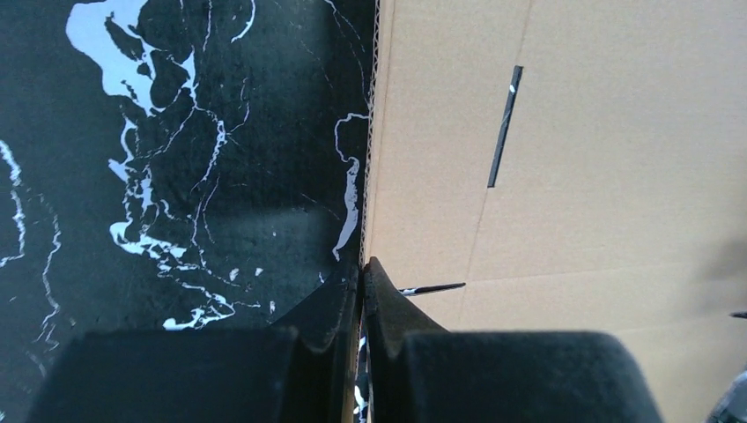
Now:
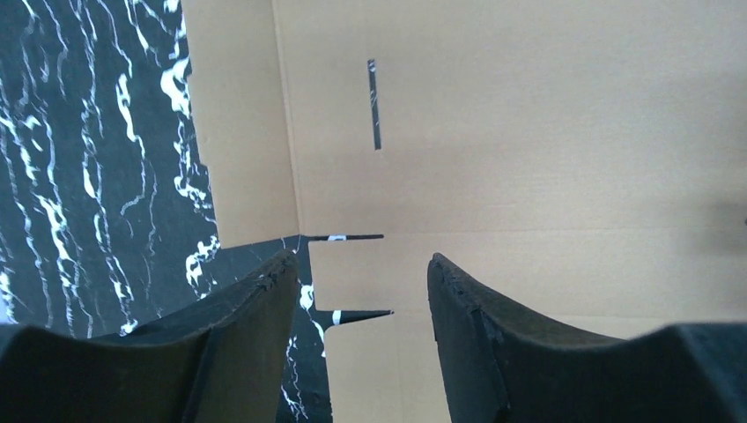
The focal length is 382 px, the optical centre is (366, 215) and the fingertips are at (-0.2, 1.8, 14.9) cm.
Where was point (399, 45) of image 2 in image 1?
[561, 54]
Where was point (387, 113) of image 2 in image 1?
[516, 144]
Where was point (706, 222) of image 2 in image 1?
[718, 256]
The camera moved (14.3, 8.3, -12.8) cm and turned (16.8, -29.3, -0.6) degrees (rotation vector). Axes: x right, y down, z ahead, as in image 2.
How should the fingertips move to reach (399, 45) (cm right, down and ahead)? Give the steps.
Same point in image 1: (561, 54)
Lens distortion: small
With the camera's turn undone = (561, 54) rotated by (-16.8, 29.3, 0.6) degrees = (891, 129)
Parallax in x = 891 − 399 = 492 px
Pixels from centre = 891 − 366 = 525 px
Depth = (focal length × move right − pixels from centre × move ahead) ÷ parallax = (382 × 14.3 − 525 × (-12.8)) ÷ 492 = (5462.6 − (-6720)) ÷ 492 = 12182.6 ÷ 492 = 24.8 cm
Right of the camera = (x − centre x) × depth ÷ focal length = (399 − 366) × 24.8 ÷ 382 = 2.1 cm
Down from the camera = (y − centre y) × depth ÷ focal length = (45 − 215) × 24.8 ÷ 382 = -11.0 cm
Offset = (right, down, depth) − fingertips = (2.1, -11.0, 24.8) − (-0.2, 1.8, 14.9) = (2.3, -12.8, 9.9) cm
Would the fingertips close on that exact spot? no
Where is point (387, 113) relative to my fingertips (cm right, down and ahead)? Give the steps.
Same point in image 1: (516, 144)
Lens distortion: small
With the camera's turn undone = (516, 144) rotated by (-16.8, 29.3, 0.6) degrees = (829, 257)
Parallax in x = 829 − 387 = 442 px
Pixels from centre = 829 − 366 = 463 px
Depth = (focal length × move right − pixels from centre × move ahead) ÷ parallax = (382 × 14.3 − 463 × (-12.8)) ÷ 442 = (5462.6 − (-5926.4)) ÷ 442 = 11389 ÷ 442 = 25.8 cm
Right of the camera = (x − centre x) × depth ÷ focal length = (387 − 366) × 25.8 ÷ 382 = 1.4 cm
Down from the camera = (y − centre y) × depth ÷ focal length = (113 − 215) × 25.8 ÷ 382 = -6.9 cm
Offset = (right, down, depth) − fingertips = (1.4, -6.9, 25.8) − (-0.2, 1.8, 14.9) = (1.6, -8.7, 10.9) cm
Would the fingertips close on that exact spot? no
